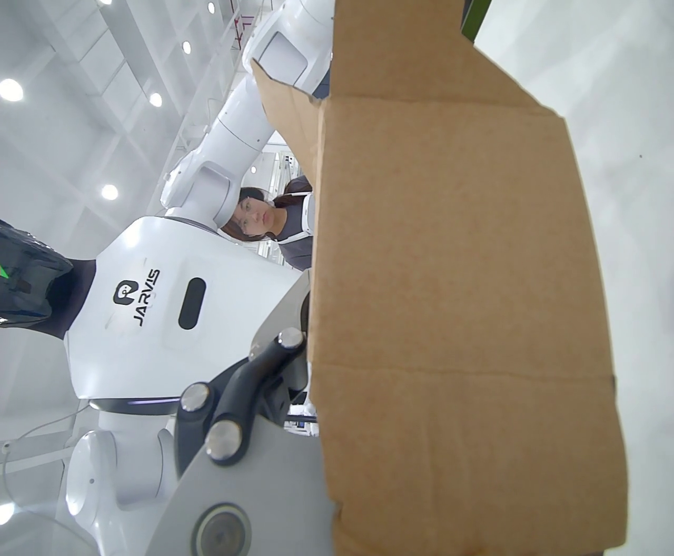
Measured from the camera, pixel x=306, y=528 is 4cm away.
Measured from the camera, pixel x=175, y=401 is 33cm away.
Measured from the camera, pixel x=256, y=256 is 42cm away.
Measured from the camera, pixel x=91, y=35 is 316cm away.
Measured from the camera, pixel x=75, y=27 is 293cm away.
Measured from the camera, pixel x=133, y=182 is 423cm away.
